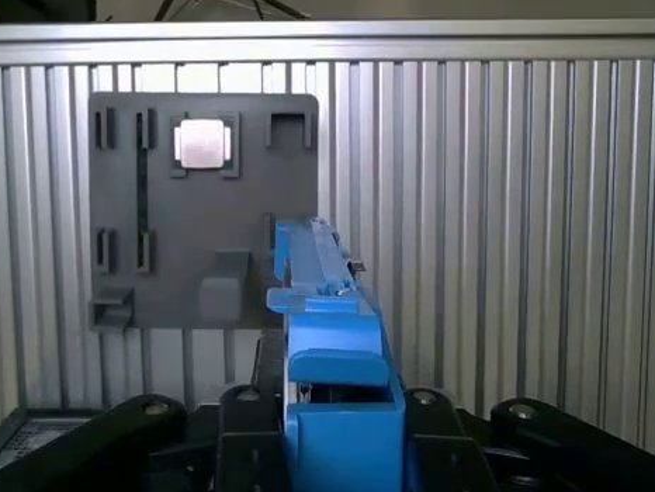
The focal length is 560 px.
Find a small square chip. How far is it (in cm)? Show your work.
Pixel: (203, 144)
Edges: (173, 144), (231, 144)
Size in pixels = 231 - 173 = 58 px
Real size: about 5.1 cm
Distance = focal length * real size / size in pixels = 560 * 5.1 / 58 = 49.2 cm
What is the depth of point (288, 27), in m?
0.51
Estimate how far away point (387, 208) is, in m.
0.52
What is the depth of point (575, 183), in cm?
51.9
